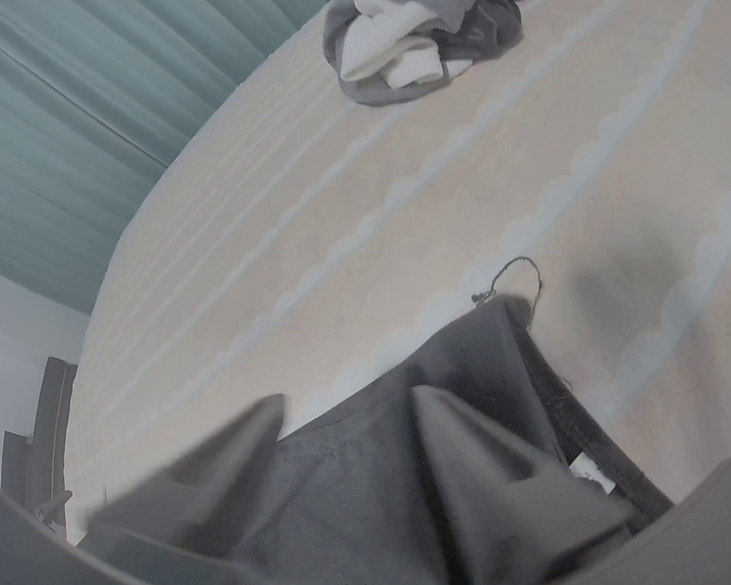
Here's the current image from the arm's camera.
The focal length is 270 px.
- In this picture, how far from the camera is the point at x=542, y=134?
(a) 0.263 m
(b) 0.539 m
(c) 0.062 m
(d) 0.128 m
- d
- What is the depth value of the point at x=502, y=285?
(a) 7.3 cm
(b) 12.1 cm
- b
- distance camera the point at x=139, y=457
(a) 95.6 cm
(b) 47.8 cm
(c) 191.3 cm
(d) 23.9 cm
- d
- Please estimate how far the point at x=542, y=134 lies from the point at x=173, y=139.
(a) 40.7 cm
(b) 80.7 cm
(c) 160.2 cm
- c
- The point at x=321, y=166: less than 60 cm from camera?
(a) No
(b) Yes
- b
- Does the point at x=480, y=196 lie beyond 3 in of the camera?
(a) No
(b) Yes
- b
